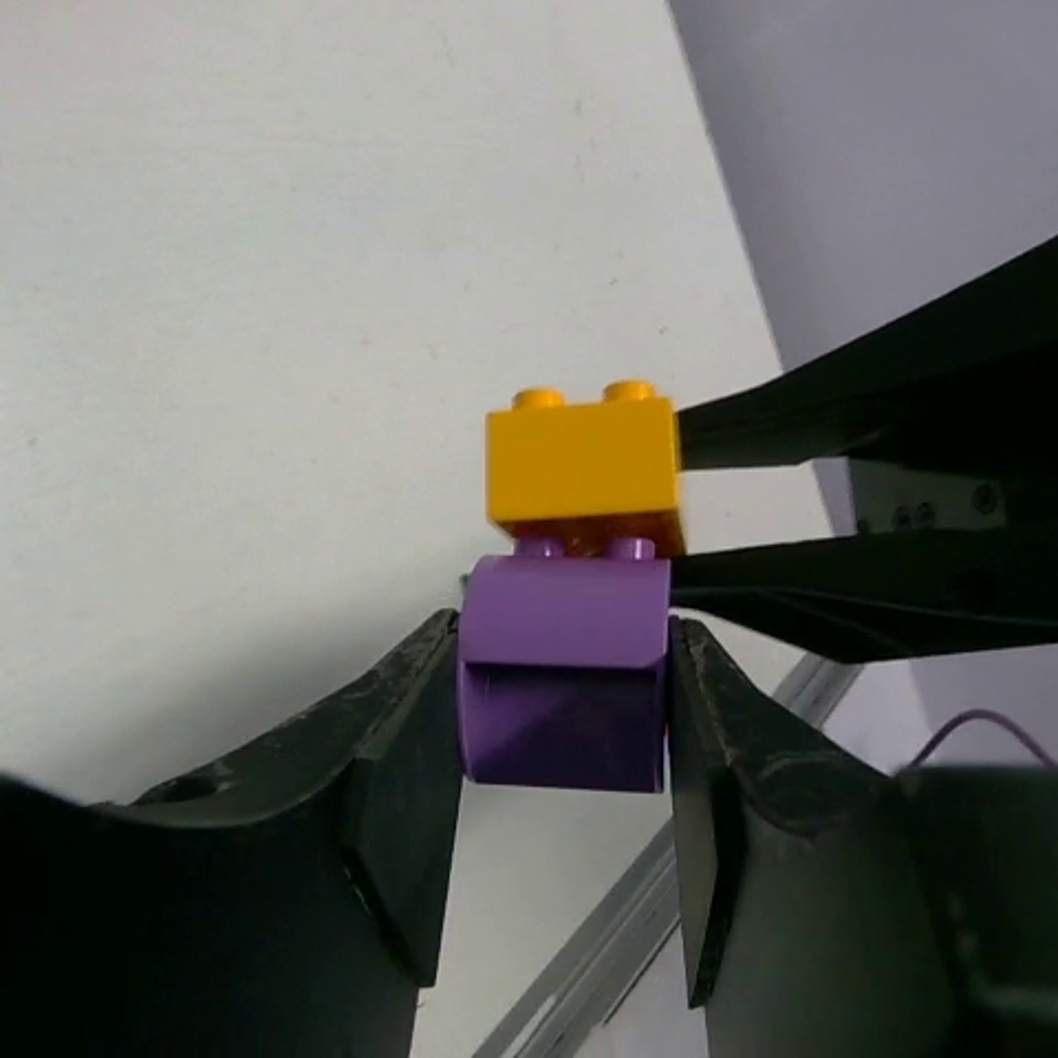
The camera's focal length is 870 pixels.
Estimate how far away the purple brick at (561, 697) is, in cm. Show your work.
True span: about 3.7 cm
Endpoints: (558, 786), (566, 559)
Span in pixels = sqrt((566 - 558)^2 + (786 - 559)^2) = 227 px
Distance = focal length * true span / span in pixels = 870 * 3.7 / 227 = 14.2 cm
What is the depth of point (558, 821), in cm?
42.7
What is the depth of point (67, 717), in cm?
26.9
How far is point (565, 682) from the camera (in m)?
0.14
